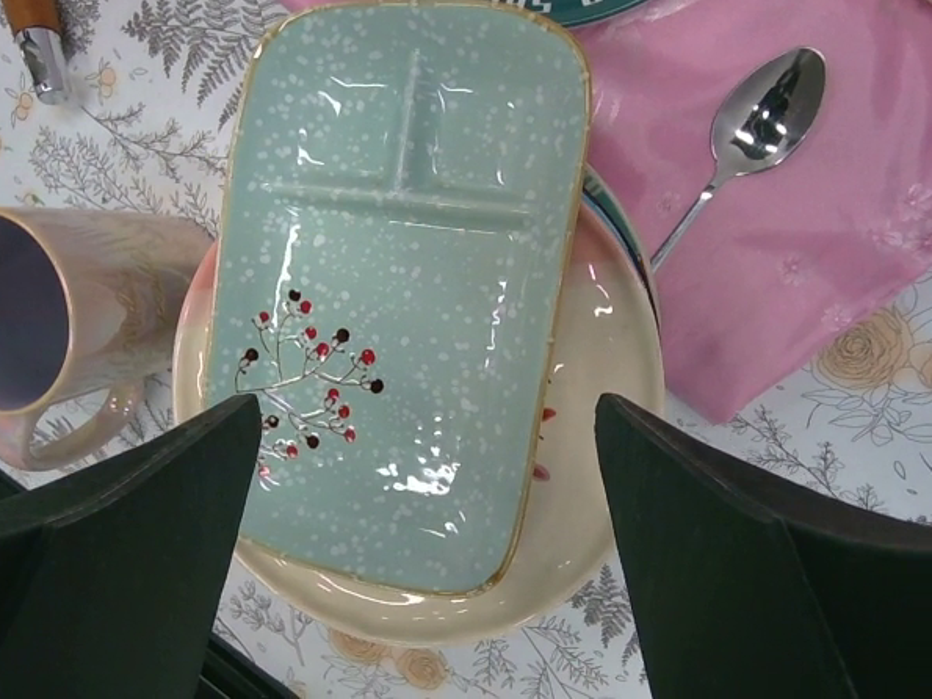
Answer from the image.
**Question:** Toward which side of the frame must the lilac mug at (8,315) be moved to get to the mint-green tray-plate at (408,151)? Say left or right.
**Answer:** right

**Question:** For reaching the lilac mug, does the mint-green tray-plate at (408,151) go up or down in the picture?
**Answer:** down

